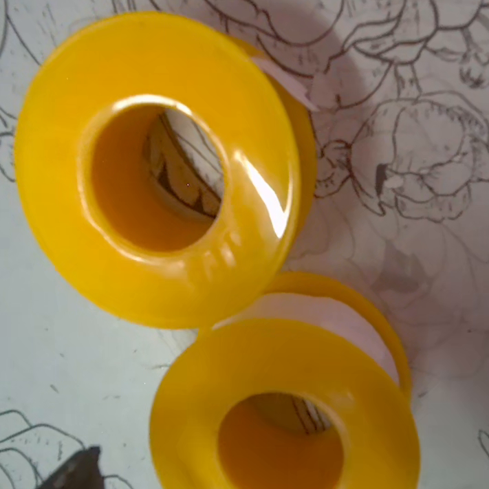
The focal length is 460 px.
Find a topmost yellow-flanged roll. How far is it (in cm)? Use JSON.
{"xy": [170, 268], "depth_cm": 9.5}
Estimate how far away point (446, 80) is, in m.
0.104
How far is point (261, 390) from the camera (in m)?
0.096
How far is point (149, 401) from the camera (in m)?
0.130
